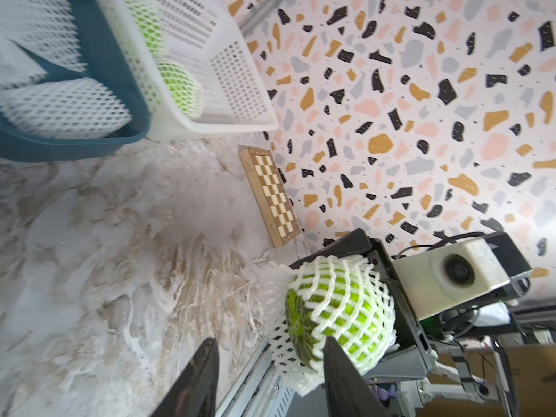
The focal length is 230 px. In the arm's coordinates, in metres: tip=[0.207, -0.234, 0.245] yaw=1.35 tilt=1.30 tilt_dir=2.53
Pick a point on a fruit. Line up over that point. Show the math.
Fruit: at (340, 310)
Where the gripper would land: (56, 377)
Offset right in the image: about 0.058 m
Offset up in the image: about 0.026 m
Image right, in the arm's axes = (cos(yaw), sin(yaw)) = (cos(1.35), sin(1.35)) = (0.219, 0.976)
Image up, in the arm's axes = (-sin(yaw), cos(yaw)) = (-0.976, 0.219)
Move = offset right * image right + offset up * image up = 0.058 * (0.219, 0.976) + 0.026 * (-0.976, 0.219) = (-0.013, 0.062) m
Goal = tip + move = (0.207, -0.234) + (-0.013, 0.062) = (0.194, -0.172) m
Distance to move = sqrt((-0.013)^2 + 0.062^2) = 0.063 m
Lined up to begin with (within 0.02 m)? 0.063 >= 0.02, so no
